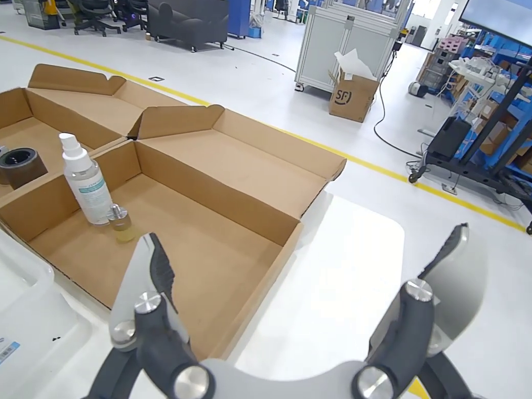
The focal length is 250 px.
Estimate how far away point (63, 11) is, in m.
3.080
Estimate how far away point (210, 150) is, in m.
0.460
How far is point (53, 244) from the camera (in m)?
0.320
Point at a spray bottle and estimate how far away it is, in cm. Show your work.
Pixel: (83, 173)
Opposite edges: (69, 185), (100, 170)
Apparent size = √((100 − 69)² + (185 − 170)²) = 34 px
Actual size ≈ 4.2 cm
Depth = focal length × actual size / apparent size = 250 × 4.2 / 34 = 30.9 cm
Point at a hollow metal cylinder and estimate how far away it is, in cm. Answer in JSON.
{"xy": [23, 168], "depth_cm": 31.6}
